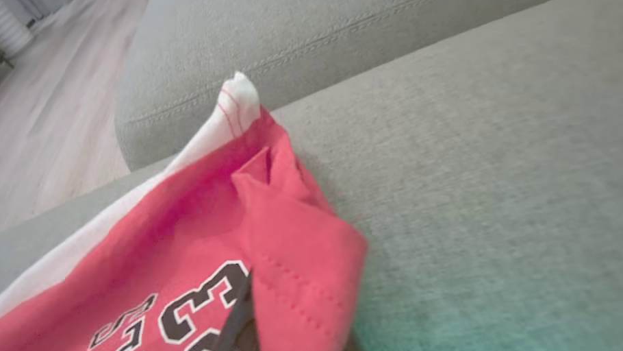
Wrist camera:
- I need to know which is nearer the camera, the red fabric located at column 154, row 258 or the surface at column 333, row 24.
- the red fabric located at column 154, row 258
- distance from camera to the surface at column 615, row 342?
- 7.9 cm from the camera.
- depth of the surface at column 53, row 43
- Maybe 219.8 cm.
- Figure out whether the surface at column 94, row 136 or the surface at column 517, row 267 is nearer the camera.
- The nearer one is the surface at column 517, row 267.
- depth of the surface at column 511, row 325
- 8.8 cm, roughly.
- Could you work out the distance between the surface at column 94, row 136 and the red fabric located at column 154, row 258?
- ~123.0 cm
